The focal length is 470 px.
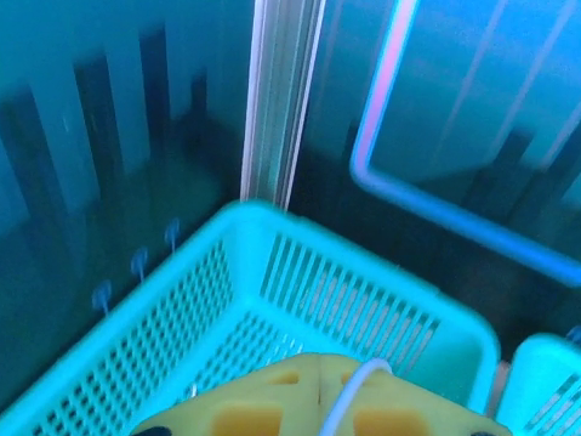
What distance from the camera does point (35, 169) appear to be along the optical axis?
0.235 metres

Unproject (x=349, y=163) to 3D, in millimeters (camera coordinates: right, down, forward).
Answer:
(55, -50, 430)

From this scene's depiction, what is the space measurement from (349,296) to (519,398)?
0.554 ft

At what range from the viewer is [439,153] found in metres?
0.377

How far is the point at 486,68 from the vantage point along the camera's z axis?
0.317 m

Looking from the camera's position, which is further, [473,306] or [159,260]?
[473,306]

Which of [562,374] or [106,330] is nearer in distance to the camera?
[106,330]

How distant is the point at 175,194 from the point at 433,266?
253 millimetres

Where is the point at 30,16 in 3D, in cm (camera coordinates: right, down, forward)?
(-10.7, -8.3, 19.6)

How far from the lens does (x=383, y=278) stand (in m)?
0.413

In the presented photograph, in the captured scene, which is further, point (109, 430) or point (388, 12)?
point (109, 430)

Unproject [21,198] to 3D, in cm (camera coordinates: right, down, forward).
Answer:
(-13.2, -1.0, 23.7)

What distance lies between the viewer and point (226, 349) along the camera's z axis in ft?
1.495

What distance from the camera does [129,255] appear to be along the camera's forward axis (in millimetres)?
346

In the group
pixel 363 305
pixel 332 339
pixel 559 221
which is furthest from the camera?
pixel 332 339

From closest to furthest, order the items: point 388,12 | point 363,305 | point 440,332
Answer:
point 388,12, point 440,332, point 363,305

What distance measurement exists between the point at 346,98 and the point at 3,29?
258mm

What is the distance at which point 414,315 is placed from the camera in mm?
411

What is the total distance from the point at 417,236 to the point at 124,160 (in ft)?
0.894

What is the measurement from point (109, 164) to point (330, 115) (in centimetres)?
19.9

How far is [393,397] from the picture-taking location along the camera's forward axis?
2.84 inches

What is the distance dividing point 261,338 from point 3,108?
0.323m

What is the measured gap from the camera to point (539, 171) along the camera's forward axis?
1.127 ft
